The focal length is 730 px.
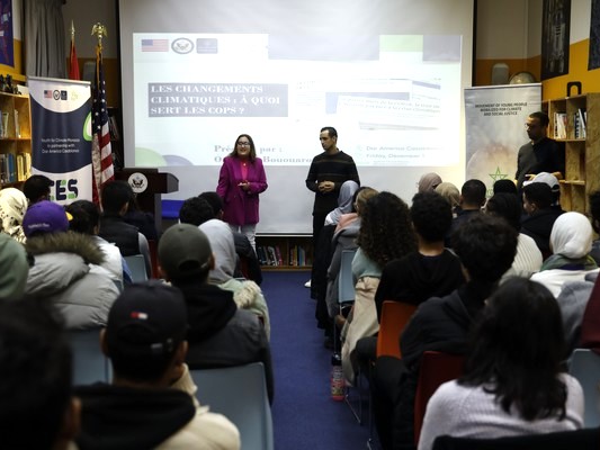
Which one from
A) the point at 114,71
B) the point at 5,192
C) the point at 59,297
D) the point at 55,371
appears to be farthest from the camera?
the point at 114,71

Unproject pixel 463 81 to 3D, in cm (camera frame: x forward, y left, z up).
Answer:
(845, -189, 166)

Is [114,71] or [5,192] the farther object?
[114,71]

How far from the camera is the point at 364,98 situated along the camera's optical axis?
8375 mm

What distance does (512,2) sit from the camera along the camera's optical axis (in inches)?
347

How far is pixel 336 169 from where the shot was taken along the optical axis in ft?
24.0

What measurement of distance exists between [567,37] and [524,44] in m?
1.22

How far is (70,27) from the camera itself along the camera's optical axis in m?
8.57

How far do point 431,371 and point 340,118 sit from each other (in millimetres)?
6314

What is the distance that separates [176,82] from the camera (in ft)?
27.1

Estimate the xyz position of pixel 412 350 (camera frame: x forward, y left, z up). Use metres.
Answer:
(2.37, -0.37, -0.41)

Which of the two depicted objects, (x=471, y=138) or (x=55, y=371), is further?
(x=471, y=138)

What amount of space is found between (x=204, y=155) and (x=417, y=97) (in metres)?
2.54

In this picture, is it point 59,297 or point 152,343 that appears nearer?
point 152,343

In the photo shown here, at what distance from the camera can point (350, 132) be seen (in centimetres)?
840

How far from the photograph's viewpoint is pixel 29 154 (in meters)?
6.91

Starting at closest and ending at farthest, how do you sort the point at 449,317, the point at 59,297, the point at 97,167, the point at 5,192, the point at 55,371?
the point at 55,371, the point at 449,317, the point at 59,297, the point at 5,192, the point at 97,167

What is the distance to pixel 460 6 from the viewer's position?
8.39m

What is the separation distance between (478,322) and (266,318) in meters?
1.33

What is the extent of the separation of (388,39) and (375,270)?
5343 mm

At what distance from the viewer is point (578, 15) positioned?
292 inches

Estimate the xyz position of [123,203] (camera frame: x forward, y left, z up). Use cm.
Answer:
(446, 109, 13)

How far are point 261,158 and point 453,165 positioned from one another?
223cm
